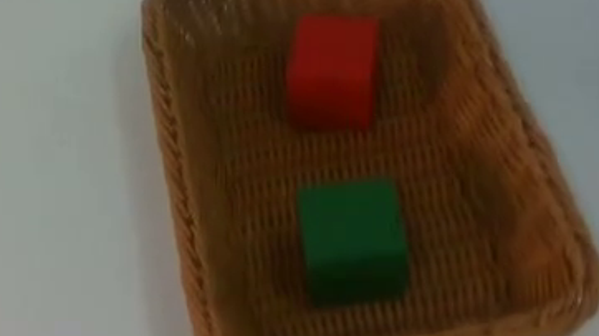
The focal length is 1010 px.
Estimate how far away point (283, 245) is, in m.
0.572
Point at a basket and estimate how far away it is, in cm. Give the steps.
Pixel: (535, 194)
Endpoints: (169, 196), (536, 124)
Size in pixels = √((536 − 169)² + (196 − 124)²) = 374 px
Actual size ≈ 19.7 cm
Depth = focal length × actual size / size in pixels = 1010 × 19.7 / 374 = 53.2 cm
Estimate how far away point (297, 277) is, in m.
0.558
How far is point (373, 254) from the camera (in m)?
0.502
